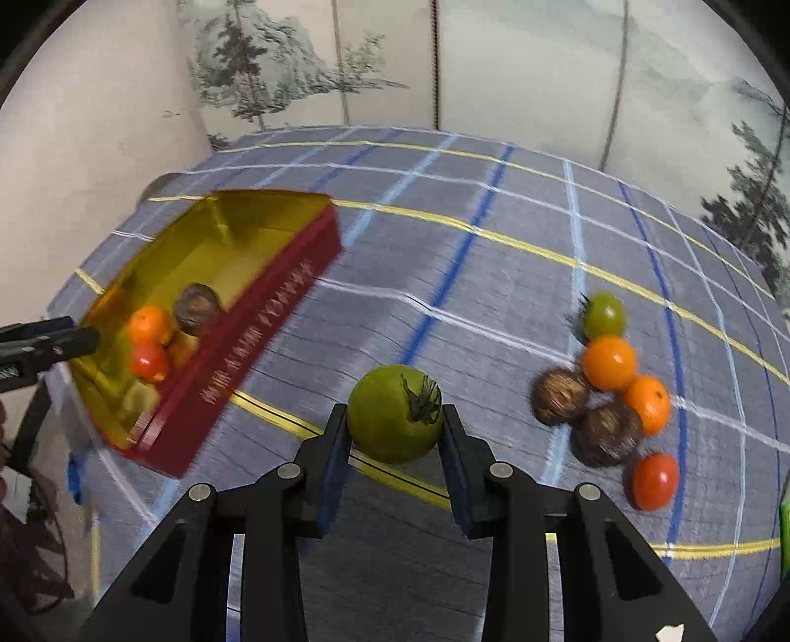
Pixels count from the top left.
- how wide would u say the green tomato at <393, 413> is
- Approximately 0.03 metres
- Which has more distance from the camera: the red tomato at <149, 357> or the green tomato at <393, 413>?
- The red tomato
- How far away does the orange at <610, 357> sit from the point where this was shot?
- Approximately 0.14 metres
